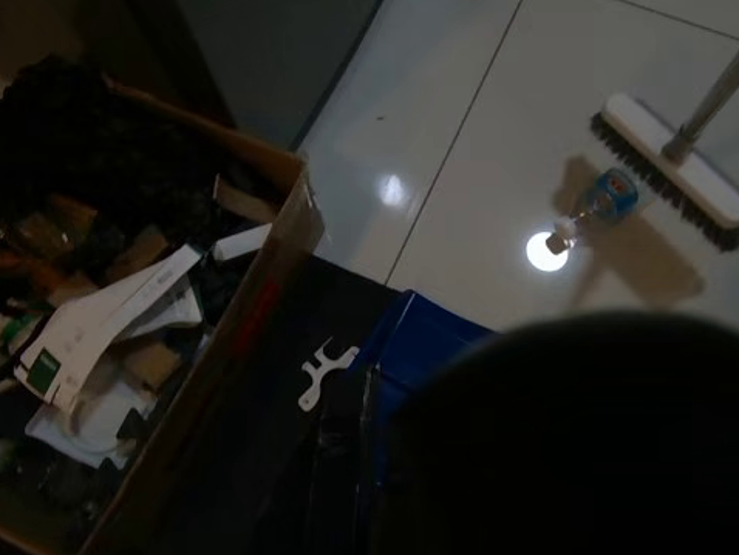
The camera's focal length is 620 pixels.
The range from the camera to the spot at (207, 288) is 27 in.
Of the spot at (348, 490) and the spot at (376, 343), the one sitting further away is the spot at (376, 343).
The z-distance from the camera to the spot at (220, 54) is 24 in.
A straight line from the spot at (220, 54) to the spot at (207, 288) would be 9 in long.
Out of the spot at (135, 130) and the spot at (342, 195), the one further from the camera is the spot at (342, 195).
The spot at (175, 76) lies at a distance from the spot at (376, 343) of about 15 in.
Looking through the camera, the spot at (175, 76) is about 25 in away.
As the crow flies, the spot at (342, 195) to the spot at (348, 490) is 32 in.
